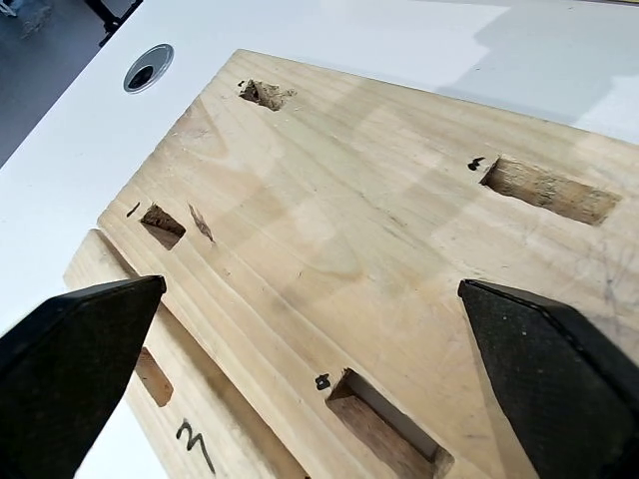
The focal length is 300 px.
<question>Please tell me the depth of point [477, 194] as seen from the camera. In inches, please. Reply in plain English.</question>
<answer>Measured from the camera, point [477, 194] is 4.4 inches away.</answer>
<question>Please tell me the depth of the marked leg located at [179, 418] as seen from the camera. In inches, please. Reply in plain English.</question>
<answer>Measured from the camera, the marked leg located at [179, 418] is 4.8 inches away.</answer>
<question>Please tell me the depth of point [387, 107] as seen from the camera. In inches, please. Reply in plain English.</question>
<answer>Measured from the camera, point [387, 107] is 5.5 inches away.</answer>
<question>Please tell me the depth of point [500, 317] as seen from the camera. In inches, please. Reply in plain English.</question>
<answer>Measured from the camera, point [500, 317] is 3.0 inches away.</answer>
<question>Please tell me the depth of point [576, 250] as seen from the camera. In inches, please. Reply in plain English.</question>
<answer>Measured from the camera, point [576, 250] is 3.8 inches away.</answer>
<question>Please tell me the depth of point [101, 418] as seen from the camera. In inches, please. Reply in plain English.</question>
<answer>Measured from the camera, point [101, 418] is 2.8 inches away.</answer>
